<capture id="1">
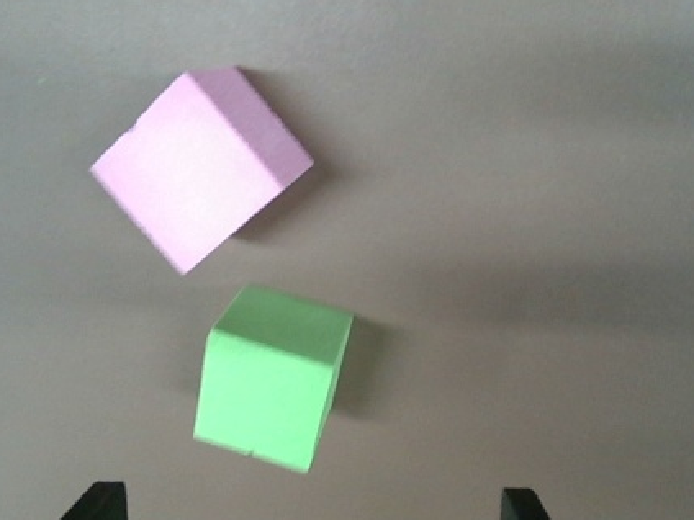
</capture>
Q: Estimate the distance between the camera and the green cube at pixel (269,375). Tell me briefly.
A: I'd say 0.289 m.
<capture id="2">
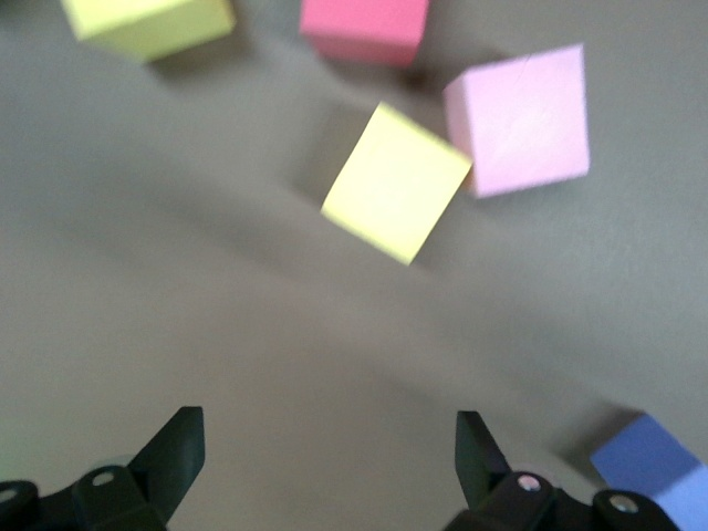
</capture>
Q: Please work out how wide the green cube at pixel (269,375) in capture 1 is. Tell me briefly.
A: About 0.062 m across.
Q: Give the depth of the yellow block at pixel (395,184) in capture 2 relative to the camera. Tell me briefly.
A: Estimated at 0.227 m.
